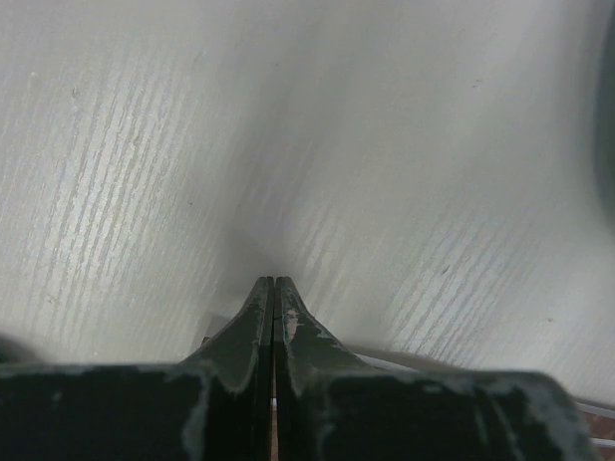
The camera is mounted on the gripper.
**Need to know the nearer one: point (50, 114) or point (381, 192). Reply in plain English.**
Point (50, 114) is the nearer one.

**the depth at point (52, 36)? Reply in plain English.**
I'd say 116 millimetres.

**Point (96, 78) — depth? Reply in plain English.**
Maybe 121 millimetres.

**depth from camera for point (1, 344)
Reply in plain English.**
The depth is 139 millimetres.

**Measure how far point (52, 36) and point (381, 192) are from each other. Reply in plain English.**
It comes to 110 millimetres.

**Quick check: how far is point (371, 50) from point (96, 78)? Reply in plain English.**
The distance is about 82 millimetres.

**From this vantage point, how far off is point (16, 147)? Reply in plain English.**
Roughly 122 millimetres.

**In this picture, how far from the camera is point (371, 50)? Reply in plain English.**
Looks like 133 millimetres.

